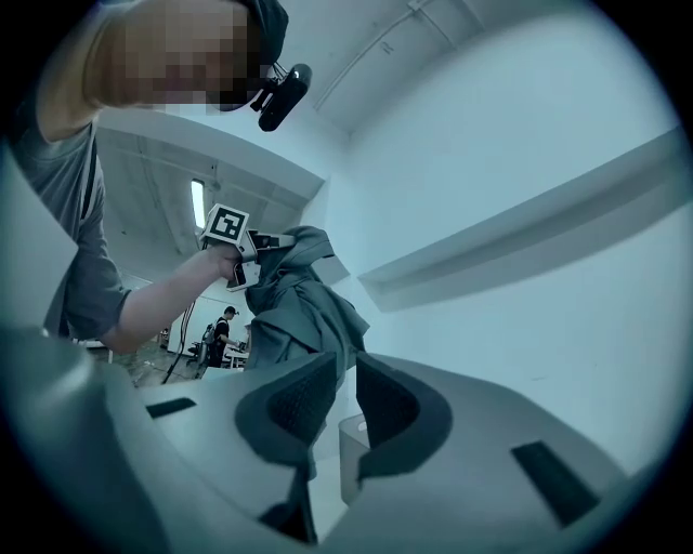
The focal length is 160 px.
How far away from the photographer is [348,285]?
2.353ft

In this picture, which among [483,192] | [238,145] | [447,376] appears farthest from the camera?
[238,145]

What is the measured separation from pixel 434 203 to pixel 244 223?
0.559m

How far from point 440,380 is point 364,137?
1591 mm

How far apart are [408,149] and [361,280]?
2.264 ft

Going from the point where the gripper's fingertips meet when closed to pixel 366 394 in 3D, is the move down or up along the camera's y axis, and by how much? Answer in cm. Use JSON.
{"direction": "down", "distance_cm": 2.5}

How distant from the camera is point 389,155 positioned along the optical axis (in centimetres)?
77.7

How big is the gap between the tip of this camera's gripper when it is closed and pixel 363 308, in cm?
60.8

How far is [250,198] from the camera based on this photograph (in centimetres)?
236.9

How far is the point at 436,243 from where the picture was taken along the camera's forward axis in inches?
18.65

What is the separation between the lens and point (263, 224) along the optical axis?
2764 millimetres

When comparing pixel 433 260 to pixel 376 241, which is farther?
pixel 376 241

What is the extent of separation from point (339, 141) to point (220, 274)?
5.338 feet

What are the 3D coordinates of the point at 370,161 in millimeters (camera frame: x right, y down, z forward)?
(158, -719, 914)

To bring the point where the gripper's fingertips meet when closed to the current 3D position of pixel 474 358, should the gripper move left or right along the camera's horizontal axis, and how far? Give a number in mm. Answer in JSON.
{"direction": "right", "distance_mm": 410}

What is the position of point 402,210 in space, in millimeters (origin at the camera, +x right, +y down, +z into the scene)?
(224, -256, 608)

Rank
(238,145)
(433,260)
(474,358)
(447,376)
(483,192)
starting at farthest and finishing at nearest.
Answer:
(238,145) > (433,260) > (474,358) > (483,192) > (447,376)

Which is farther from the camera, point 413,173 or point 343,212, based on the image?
point 343,212

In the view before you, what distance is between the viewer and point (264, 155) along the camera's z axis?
0.765 m

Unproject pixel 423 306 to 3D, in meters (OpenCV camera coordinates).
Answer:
(0.308, 0.128, 0.604)

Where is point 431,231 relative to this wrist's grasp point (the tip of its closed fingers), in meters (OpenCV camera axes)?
(0.283, -0.193, 0.377)

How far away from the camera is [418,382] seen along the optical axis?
0.212 feet

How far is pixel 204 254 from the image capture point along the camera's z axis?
0.236 m

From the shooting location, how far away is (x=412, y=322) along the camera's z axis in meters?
0.624

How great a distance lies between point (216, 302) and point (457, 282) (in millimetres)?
5410

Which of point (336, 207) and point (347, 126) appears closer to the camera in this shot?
point (336, 207)

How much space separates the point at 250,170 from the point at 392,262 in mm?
1017
